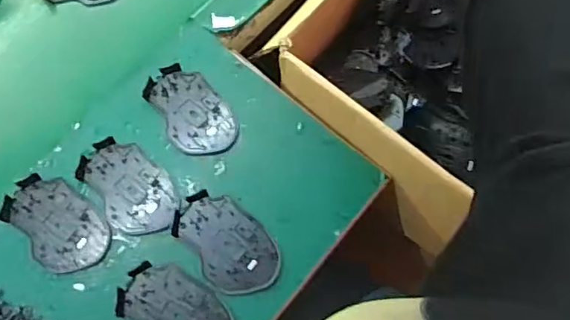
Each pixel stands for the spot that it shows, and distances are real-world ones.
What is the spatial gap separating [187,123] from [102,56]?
0.144 meters

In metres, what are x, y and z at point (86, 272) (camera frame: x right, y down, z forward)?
(-0.199, 0.111, 0.520)

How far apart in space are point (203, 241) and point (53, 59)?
0.296 metres

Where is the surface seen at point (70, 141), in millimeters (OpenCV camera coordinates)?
(-235, -21, 558)

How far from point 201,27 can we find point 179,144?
15.4 centimetres

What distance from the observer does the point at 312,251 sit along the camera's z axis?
1.733ft

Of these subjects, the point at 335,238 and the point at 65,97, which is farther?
the point at 65,97

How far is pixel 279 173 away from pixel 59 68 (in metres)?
0.297

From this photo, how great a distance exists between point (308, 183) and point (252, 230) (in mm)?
77

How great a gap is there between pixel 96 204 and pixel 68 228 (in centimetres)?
3.6

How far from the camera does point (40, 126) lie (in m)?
0.572

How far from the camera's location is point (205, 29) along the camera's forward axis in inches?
24.30

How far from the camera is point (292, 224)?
0.537 metres

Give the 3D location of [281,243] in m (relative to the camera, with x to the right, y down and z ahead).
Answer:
(-0.005, 0.083, 0.529)

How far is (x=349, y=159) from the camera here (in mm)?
569

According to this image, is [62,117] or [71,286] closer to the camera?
[71,286]

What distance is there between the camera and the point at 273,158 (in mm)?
561

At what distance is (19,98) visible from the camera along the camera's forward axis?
23.26 inches

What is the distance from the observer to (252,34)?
25.03 inches

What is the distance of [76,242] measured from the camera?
0.528 metres

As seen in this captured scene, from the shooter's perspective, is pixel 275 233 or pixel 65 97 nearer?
pixel 275 233
